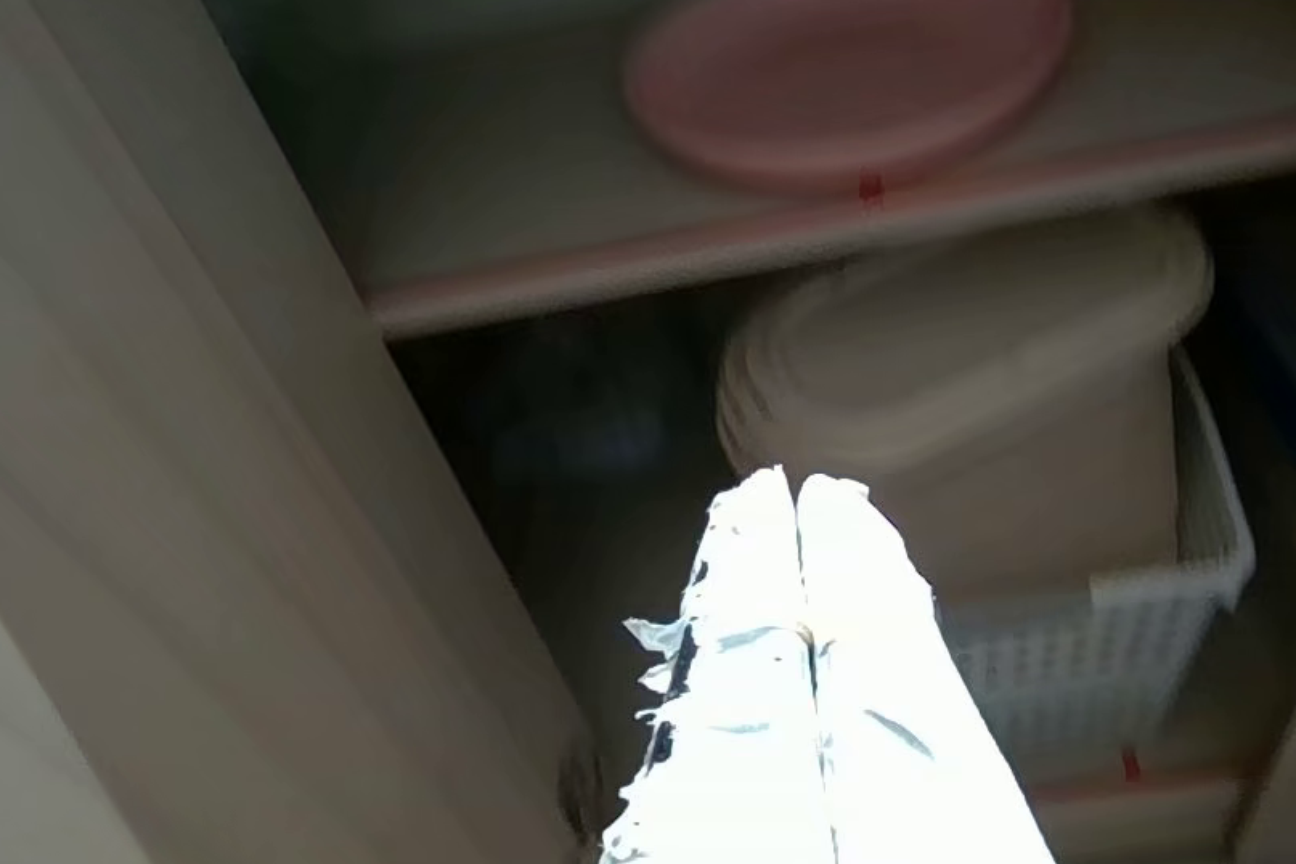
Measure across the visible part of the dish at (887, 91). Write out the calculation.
Physical size ≈ 18.8 cm
Opposite edges: (623, 91), (1043, 91)
Size in the image = 1043 - 623 = 420 px
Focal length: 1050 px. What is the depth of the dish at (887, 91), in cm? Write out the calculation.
Distance from the camera = focal length · physical size / size in the image = 1050 · 18.8 / 420 = 47.0 cm
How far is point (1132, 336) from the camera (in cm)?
49.1
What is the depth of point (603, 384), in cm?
100.7
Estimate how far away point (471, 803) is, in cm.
47.0
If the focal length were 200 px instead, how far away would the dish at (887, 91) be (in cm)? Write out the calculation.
Distance from the camera = focal length · physical size / size in the image = 200 · 18.8 / 420 = 9.0 cm
